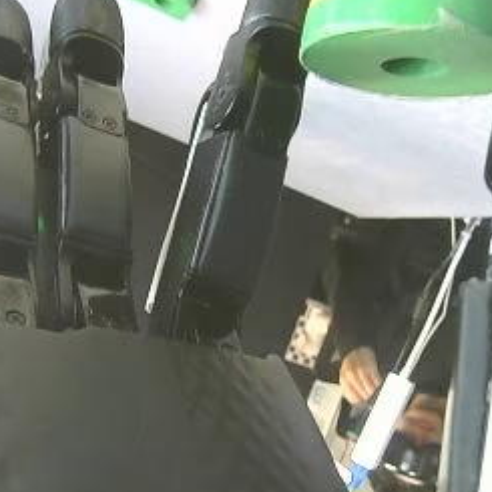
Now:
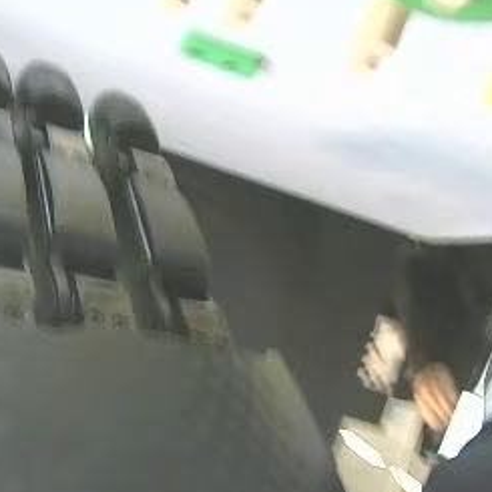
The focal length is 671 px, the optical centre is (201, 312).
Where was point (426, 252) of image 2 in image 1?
[358, 234]
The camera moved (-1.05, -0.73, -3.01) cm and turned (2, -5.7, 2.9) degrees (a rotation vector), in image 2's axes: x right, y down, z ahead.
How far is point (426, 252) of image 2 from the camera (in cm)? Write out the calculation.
Match in image 1: (358, 234)
Lens distortion: small
Without the rotation = (358, 234) rotated by (-2, 5.7, -2.9) degrees = (426, 246)
Parallax in y = 246 - 252 = -6 px, too small to triangulate
Estimated depth ≈ 161.1 cm
